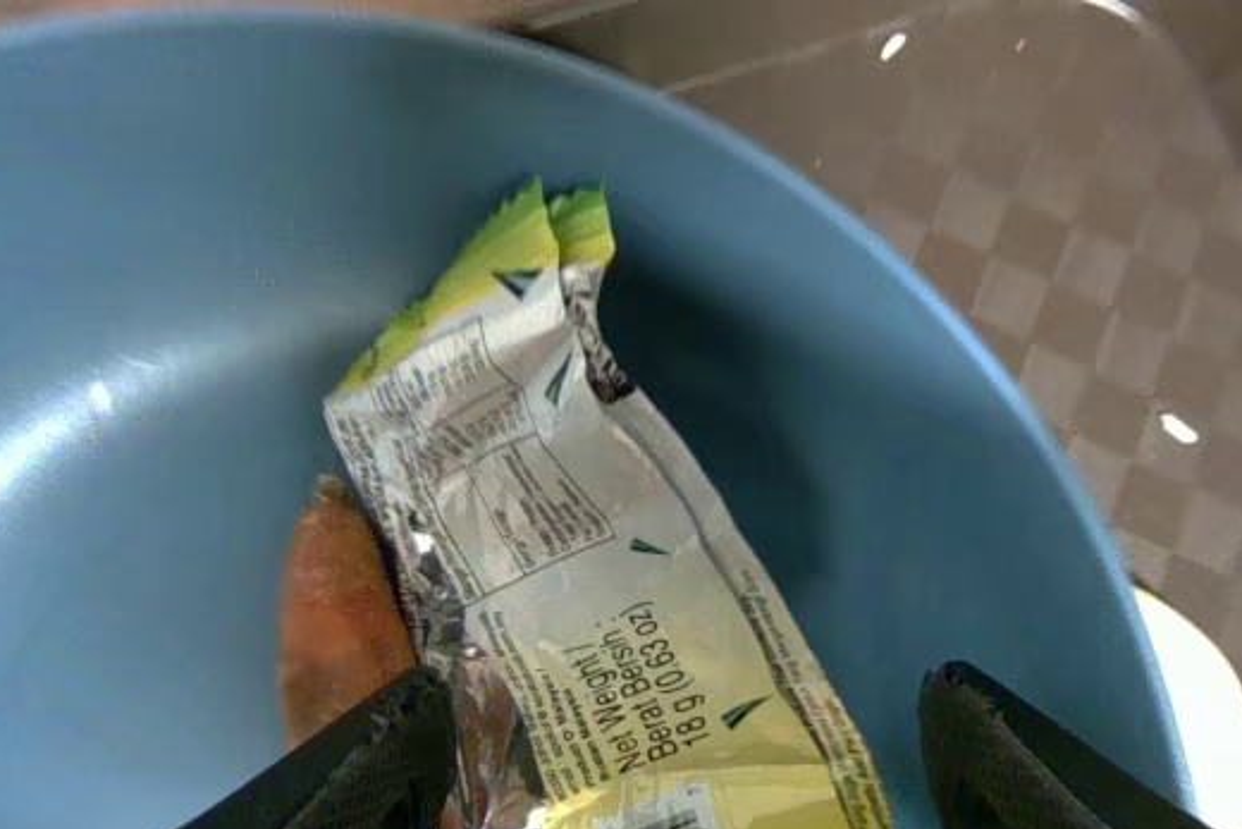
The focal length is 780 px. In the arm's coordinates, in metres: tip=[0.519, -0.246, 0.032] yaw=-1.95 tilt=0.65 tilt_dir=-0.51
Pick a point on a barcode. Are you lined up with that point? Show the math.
Barcode: pixel (646, 825)
Spot straight below the gripper: (672, 702)
Error right in the image ≈ -0.003 m
Error up in the image ≈ -0.015 m
Image right, in the arm's axes = (cos(yaw), sin(yaw)) = (cos(-1.95), sin(-1.95)) = (-0.370, -0.929)
Image up, in the arm's axes = (-sin(yaw), cos(yaw)) = (0.929, -0.370)
Move = error right * image right + error up * image up = -0.003 * (-0.370, -0.929) + (-0.015) * (0.929, -0.370) = (-0.013, 0.008) m
Target = tip + move = (0.519, -0.246) + (-0.013, 0.008) = (0.506, -0.238) m
Distance to move = sqrt((-0.013)^2 + 0.008^2) = 0.015 m
Lined up (within 0.02 m)? 0.015 < 0.02, so yes
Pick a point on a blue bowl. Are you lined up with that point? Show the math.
Blue bowl: pixel (206, 177)
Spot straight below the gripper: (672, 702)
Error right in the image ≈ -0.062 m
Error up in the image ≈ 0.066 m
Image right, in the arm's axes = (cos(yaw), sin(yaw)) = (cos(-1.95), sin(-1.95)) = (-0.370, -0.929)
Image up, in the arm's axes = (-sin(yaw), cos(yaw)) = (0.929, -0.370)
Move = error right * image right + error up * image up = -0.062 * (-0.370, -0.929) + 0.066 * (0.929, -0.370) = (0.084, 0.033) m
Target = tip + move = (0.519, -0.246) + (0.084, 0.033) = (0.603, -0.213) m
Distance to move = sqrt(0.084^2 + 0.033^2) = 0.090 m
Lined up (within 0.02 m)? 0.090 >= 0.02, so no
